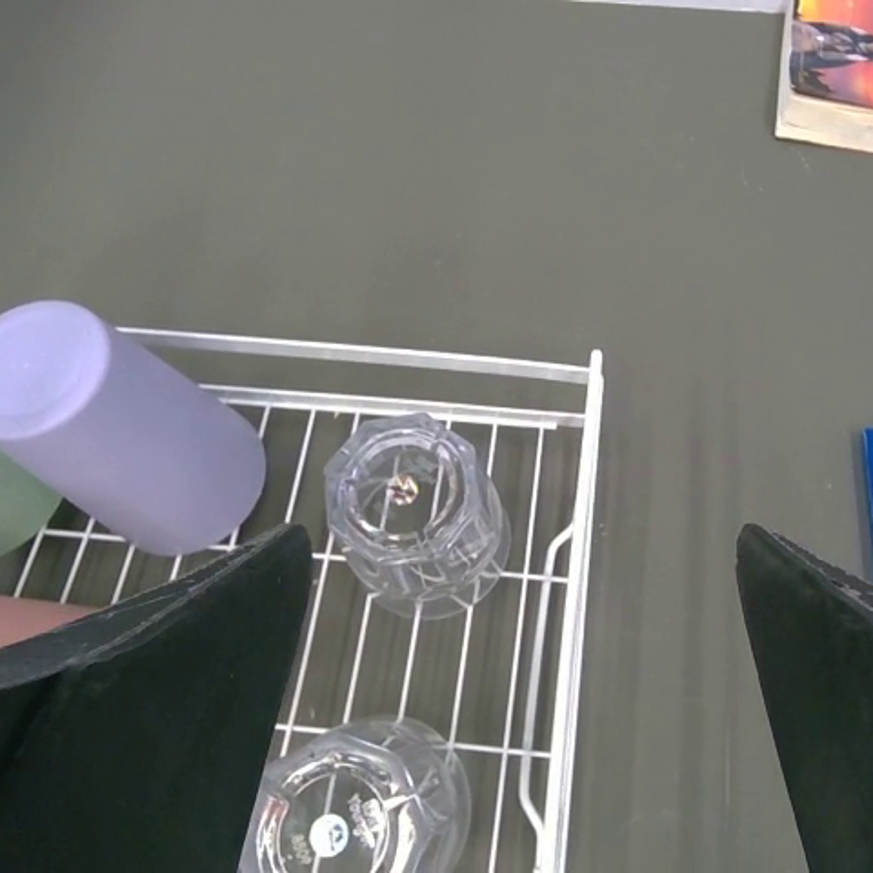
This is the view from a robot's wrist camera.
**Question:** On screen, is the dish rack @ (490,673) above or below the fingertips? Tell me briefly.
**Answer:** In the 2D image, the dish rack @ (490,673) is below the fingertips.

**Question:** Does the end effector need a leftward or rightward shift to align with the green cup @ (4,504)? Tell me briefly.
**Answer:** Left!

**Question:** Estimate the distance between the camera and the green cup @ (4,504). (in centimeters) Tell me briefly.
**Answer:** It's about 37.3 centimeters away.

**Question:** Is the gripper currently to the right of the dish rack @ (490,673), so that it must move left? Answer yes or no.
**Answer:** Yes

